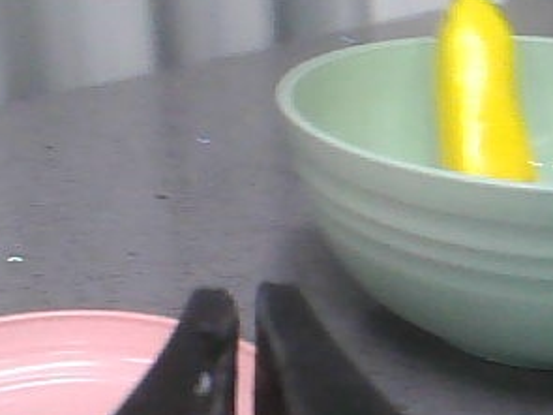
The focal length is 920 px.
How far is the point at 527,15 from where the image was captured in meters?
0.976

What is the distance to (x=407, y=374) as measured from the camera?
1.191ft

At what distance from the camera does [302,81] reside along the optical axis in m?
0.405

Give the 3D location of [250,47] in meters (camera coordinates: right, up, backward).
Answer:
(-0.024, 0.147, -0.844)

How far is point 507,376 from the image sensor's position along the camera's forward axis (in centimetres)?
36.5

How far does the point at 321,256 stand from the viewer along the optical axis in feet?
1.511

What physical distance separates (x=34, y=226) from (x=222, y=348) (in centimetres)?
40.9

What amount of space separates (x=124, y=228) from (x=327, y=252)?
108mm

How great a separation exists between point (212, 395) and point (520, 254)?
0.723 ft

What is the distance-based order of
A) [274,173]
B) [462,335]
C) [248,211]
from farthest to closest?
[274,173] > [248,211] > [462,335]

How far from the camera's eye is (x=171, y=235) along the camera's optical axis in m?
0.478

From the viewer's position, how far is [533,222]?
0.935 feet

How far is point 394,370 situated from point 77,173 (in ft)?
0.874

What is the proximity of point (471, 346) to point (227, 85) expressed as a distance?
432 millimetres

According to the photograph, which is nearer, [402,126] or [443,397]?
[443,397]

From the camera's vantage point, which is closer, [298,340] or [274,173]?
[298,340]

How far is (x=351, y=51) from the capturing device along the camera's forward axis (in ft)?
1.431

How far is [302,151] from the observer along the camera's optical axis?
1.115 feet

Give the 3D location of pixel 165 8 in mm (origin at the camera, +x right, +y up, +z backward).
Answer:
(-95, 170, -779)

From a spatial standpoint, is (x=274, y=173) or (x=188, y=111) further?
(x=188, y=111)

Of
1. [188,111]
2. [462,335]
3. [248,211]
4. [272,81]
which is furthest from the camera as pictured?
[272,81]

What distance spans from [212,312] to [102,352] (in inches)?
10.09

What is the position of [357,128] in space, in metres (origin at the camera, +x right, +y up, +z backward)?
(0.038, 0.037, -0.438)
